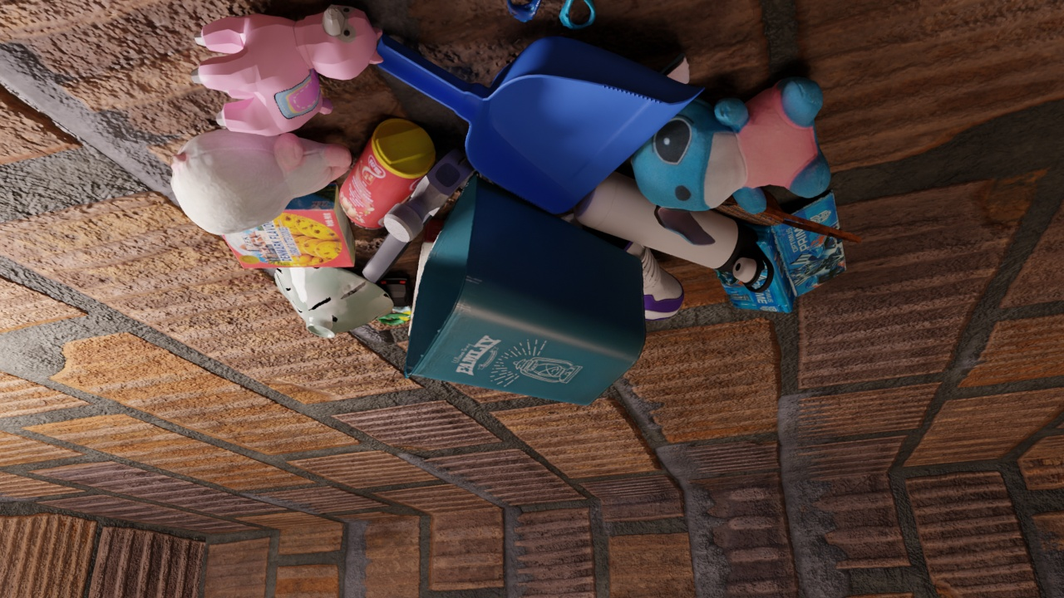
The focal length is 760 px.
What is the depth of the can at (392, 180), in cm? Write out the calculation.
Endpoints: (421, 126), (349, 219)
Actual span ≈ 12.4 cm
Span in the image = √((421 - 349)² + (219 - 126)²) = 118 px
Distance from the camera = focal length · actual span / span in the image = 760 · 12.4 / 118 = 79.9 cm
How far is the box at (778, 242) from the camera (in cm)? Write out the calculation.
Endpoints: (718, 276), (839, 223)
Actual span ≈ 18.1 cm
Span in the image = √((839 - 718)² + (276 - 223)²) = 132 px
Distance from the camera = focal length · actual span / span in the image = 760 · 18.1 / 132 = 104.2 cm
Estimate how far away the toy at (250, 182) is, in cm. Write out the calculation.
Endpoints: (173, 195), (350, 151)
Actual span ≈ 18.6 cm
Span in the image = √((350 - 173)² + (195 - 151)²) = 182 px
Distance from the camera = focal length · actual span / span in the image = 760 · 18.6 / 182 = 77.7 cm
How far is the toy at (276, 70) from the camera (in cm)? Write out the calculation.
Endpoints: (194, 81), (382, 59)
Actual span ≈ 16.4 cm
Span in the image = √((382 - 194)² + (81 - 59)²) = 189 px
Distance from the camera = focal length · actual span / span in the image = 760 · 16.4 / 189 = 65.9 cm
